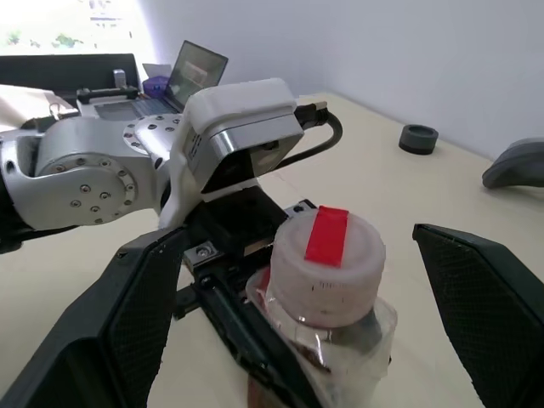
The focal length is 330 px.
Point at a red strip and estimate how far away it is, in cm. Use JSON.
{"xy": [325, 244], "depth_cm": 11.3}
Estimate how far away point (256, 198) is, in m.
0.181
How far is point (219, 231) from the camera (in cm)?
15.9
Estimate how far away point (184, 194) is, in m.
0.165
